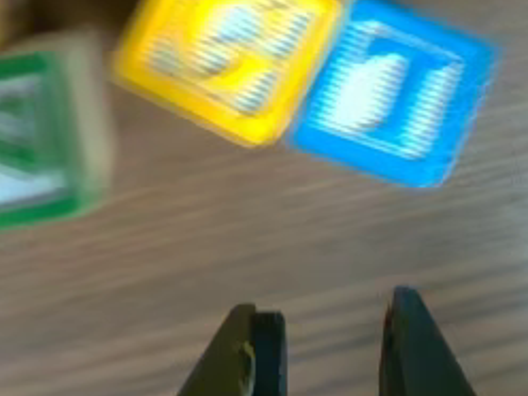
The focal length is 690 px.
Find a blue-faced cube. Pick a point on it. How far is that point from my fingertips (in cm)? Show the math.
Where the fingertips would meet: at (300, 340), depth ≈ 9.5 cm
Blue-faced cube: at (394, 101), depth ≈ 12.8 cm
Forward = object depth - fingertip depth = 12.8 - 9.5 = 3.3 cm
Right of the fingertips ≈ 1.7 cm
Down from the fingertips ≈ -3.3 cm
Straight-line distance = √(forward² + right² + down²) = √(3.3² + 1.7² + (-3.3)²) = 5.0 cm
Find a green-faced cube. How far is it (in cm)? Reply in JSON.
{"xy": [1, 128], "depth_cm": 11.8}
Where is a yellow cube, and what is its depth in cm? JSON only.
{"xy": [237, 15], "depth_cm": 11.9}
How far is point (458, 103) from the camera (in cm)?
13.0
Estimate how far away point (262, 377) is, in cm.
8.6
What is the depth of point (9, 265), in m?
0.153
